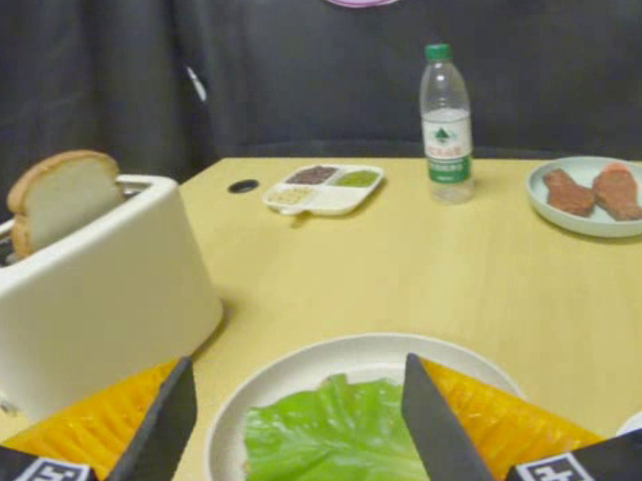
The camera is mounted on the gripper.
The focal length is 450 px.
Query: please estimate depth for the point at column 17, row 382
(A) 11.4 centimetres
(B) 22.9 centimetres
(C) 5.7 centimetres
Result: B
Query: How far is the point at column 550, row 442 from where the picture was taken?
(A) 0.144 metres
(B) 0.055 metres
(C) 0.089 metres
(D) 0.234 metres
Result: C
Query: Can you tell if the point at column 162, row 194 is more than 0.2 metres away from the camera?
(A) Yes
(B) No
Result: A
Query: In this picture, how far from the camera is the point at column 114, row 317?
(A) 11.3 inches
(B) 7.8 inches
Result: A
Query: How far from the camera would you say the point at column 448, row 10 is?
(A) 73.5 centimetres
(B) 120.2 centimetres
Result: A
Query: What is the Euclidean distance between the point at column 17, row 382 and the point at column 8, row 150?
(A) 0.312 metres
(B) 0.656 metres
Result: B
